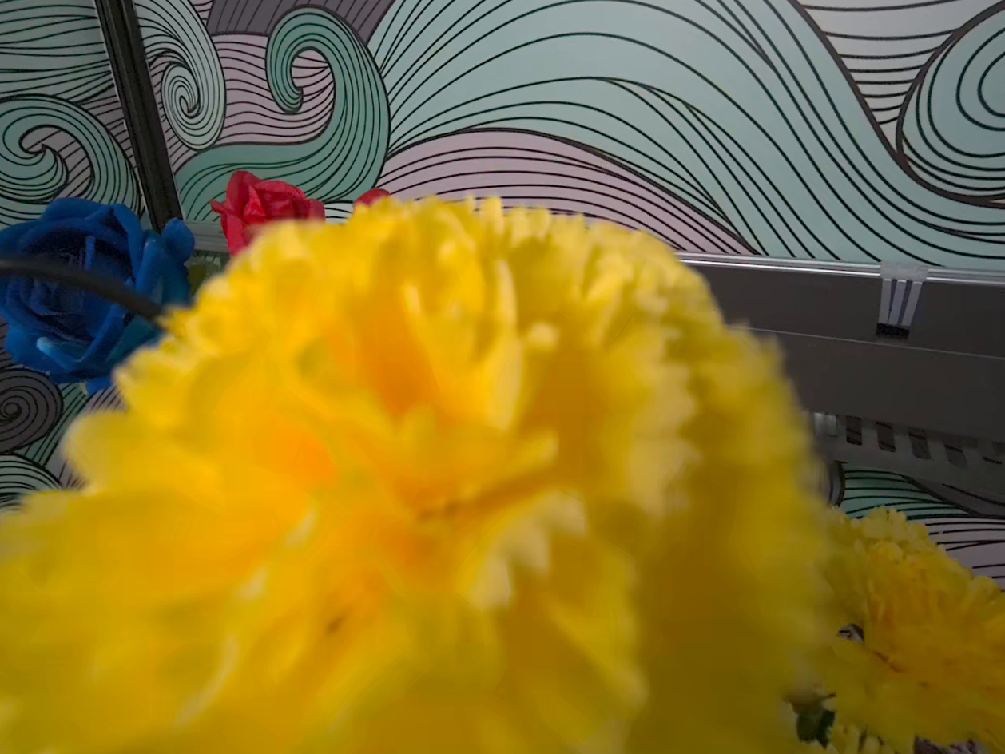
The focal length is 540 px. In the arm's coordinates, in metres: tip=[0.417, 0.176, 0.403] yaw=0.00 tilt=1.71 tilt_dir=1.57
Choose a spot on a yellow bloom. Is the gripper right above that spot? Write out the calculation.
Yellow bloom: pixel (957, 663)
Where the gripper would land: (498, 657)
Gap right in the image ≈ 0.112 m
Gap up in the image ≈ 0.030 m
Image right, in the arm's axes = (cos(yaw), sin(yaw)) = (cos(0.00), sin(0.00)) = (1.000, 0.000)
Image up, in the arm's axes = (-sin(yaw), cos(yaw)) = (0.000, 1.000)
Move = gap right × image right + gap up × image up = 0.112 × (1.000, 0.000) + 0.030 × (0.000, 1.000) = (0.112, 0.030) m
New position = tip + move = (0.417, 0.176) + (0.112, 0.030) = (0.529, 0.206) m
Distance to move = √(0.112² + 0.030²) = 0.116 m
Lined up (within 0.02 m)? 0.116 ≥ 0.02, so no
